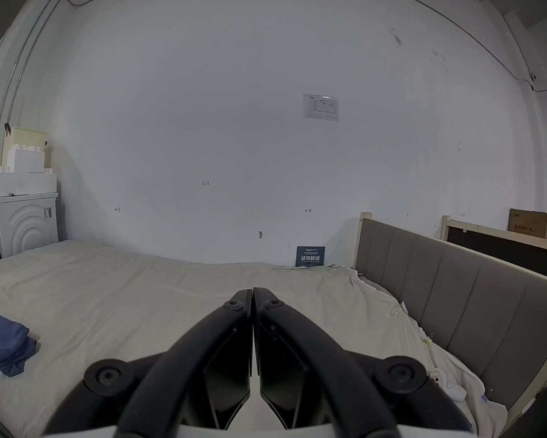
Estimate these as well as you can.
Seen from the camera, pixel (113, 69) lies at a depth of 94.5 centimeters.
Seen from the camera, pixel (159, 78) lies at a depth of 100.7 centimeters.
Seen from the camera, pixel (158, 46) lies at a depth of 95.5 centimeters.
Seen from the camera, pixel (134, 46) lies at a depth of 93.0 centimeters.
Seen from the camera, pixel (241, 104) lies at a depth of 108.6 centimeters.
